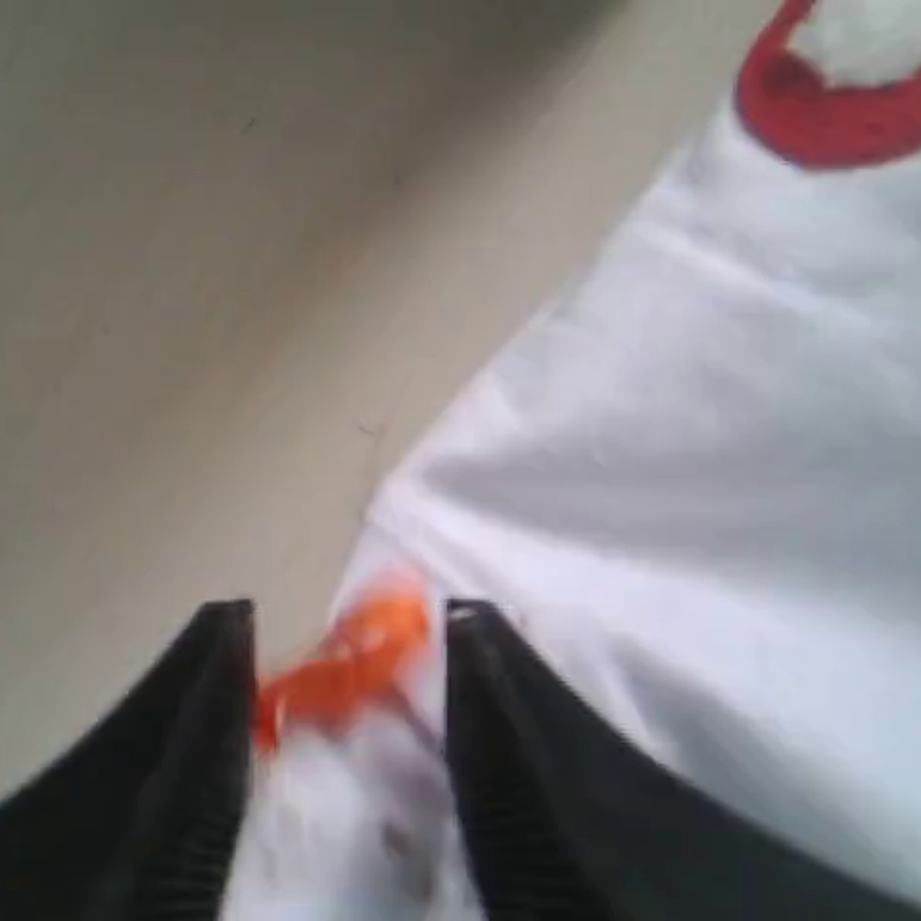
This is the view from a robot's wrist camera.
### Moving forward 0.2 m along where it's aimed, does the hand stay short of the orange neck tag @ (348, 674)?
No

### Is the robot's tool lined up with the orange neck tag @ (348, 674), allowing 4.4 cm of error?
No

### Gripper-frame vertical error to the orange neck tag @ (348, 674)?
Down by 0.085 m

